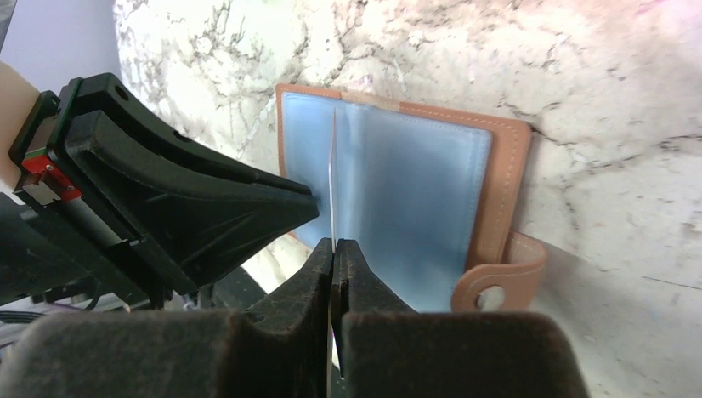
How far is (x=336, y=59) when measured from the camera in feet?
0.646

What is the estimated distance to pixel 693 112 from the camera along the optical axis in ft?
0.314

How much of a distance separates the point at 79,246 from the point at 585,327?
19.1 cm

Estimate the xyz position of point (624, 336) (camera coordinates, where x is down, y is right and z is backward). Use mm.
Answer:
(45, 89, -118)

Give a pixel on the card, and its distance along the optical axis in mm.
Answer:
(332, 182), 209 mm

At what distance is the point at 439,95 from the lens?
15.3 cm

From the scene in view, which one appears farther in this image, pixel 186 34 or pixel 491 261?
pixel 186 34

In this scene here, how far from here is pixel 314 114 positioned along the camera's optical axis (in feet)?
0.685

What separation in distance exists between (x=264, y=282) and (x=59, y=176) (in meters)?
0.211

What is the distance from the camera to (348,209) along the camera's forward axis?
0.201m

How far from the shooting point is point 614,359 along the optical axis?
0.398 ft

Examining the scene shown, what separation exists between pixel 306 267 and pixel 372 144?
8.6 centimetres

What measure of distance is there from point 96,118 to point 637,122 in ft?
0.594

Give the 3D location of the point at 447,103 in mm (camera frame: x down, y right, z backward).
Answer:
(-39, 40, -151)

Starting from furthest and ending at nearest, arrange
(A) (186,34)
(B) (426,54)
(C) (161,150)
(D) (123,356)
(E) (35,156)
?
(A) (186,34), (C) (161,150), (B) (426,54), (E) (35,156), (D) (123,356)

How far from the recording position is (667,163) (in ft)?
0.333

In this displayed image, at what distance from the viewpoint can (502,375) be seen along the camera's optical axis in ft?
0.099

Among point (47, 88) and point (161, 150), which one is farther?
point (47, 88)
